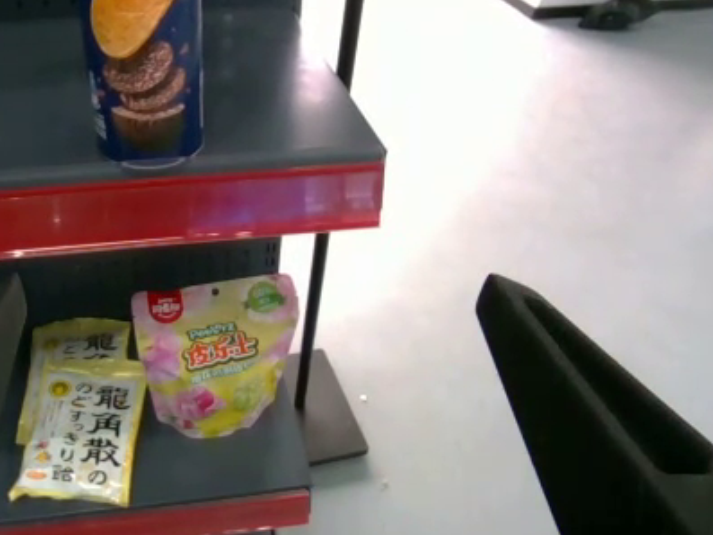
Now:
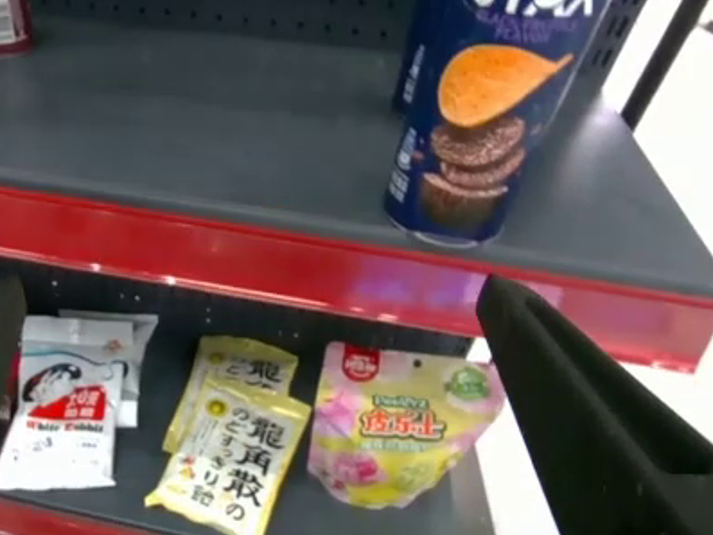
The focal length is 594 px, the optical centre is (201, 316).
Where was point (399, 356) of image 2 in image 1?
[198, 289]
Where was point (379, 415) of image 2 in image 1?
[198, 348]
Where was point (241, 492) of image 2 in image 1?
[99, 458]
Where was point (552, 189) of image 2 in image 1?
[246, 103]
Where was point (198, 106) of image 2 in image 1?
out of view
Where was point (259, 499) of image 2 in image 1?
[117, 460]
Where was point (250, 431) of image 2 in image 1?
[96, 401]
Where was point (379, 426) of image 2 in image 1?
[202, 358]
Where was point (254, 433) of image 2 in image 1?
[100, 402]
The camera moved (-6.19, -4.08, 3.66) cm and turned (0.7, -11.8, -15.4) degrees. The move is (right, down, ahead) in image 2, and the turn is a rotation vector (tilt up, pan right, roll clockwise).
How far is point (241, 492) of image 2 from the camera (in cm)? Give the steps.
Same point in image 1: (99, 458)
Lens distortion: small
Without the rotation = (99, 458) rotated by (-0.7, 11.8, 15.4) degrees = (186, 447)
Shift in x = 186 − 241 = -55 px
Pixels from centre = 186 − 201 = -15 px
Depth = (focal length × move right − pixels from centre × move ahead) ÷ shift = (594 × (-6.19) − (-15) × 3.66) ÷ (-55) = (-3676.86 − (-54.9)) ÷ (-55) = -3621.96 ÷ (-55) = 65.9 cm
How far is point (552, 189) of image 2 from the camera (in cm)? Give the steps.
Same point in image 1: (246, 103)
Lens distortion: small
Without the rotation = (246, 103) rotated by (-0.7, 11.8, 15.4) degrees = (428, 138)
Shift in x = 428 − 552 = -124 px
Pixels from centre = 428 − 201 = 227 px
Depth = (focal length × move right − pixels from centre × move ahead) ÷ shift = (594 × (-6.19) − 227 × 3.66) ÷ (-124) = (-3676.86 − 830.82) ÷ (-124) = -4507.68 ÷ (-124) = 36.4 cm
